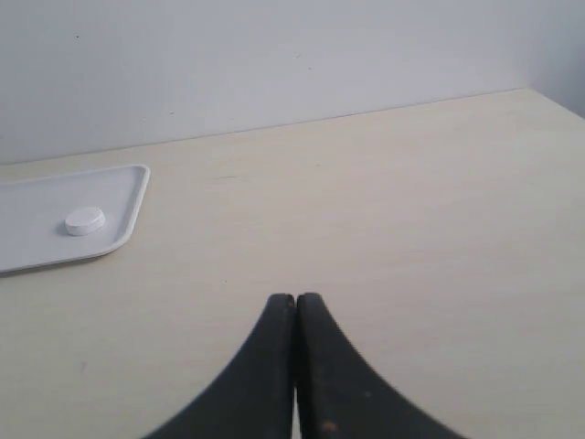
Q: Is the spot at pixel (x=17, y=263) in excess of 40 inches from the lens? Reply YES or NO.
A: NO
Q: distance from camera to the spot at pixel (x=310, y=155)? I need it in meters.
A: The camera is separated from the spot at pixel (x=310, y=155) by 0.601 meters.
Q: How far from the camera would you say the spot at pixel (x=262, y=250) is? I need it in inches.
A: The spot at pixel (x=262, y=250) is at a depth of 17.4 inches.
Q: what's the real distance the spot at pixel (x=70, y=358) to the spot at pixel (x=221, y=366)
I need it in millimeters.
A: The estimated distance from the spot at pixel (x=221, y=366) to the spot at pixel (x=70, y=358) is 122 millimeters.
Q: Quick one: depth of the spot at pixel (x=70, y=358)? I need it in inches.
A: The camera is separated from the spot at pixel (x=70, y=358) by 14.0 inches.
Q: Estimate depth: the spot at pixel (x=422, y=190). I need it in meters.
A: The depth of the spot at pixel (x=422, y=190) is 0.502 meters.
